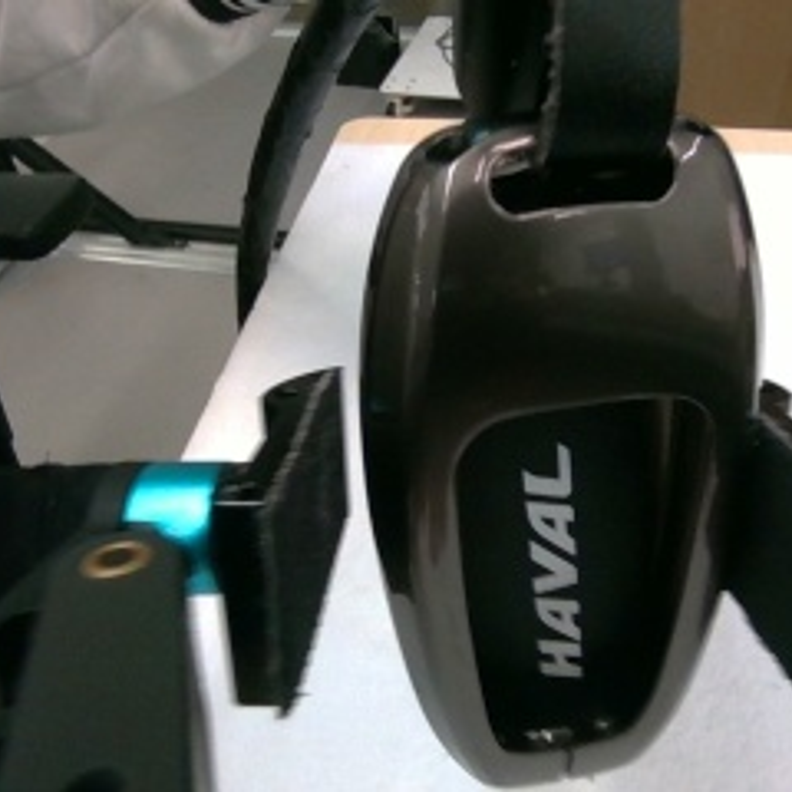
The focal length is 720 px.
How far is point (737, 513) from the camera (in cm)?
8.6
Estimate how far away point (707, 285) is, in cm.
8.0
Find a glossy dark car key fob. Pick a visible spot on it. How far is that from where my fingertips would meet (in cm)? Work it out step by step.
Where the fingertips would meet: at (498, 437), depth ≈ 11.2 cm
Glossy dark car key fob: at (562, 364), depth ≈ 9.2 cm
Forward = object depth − fingertip depth = 9.2 − 11.2 = -2.0 cm
Right of the fingertips ≈ 0.7 cm
Down from the fingertips ≈ -1.0 cm
Straight-line distance = √(forward² + right² + down²) = √((-2.0)² + 0.7² + (-1.0)²) = 2.3 cm
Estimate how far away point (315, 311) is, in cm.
38.1
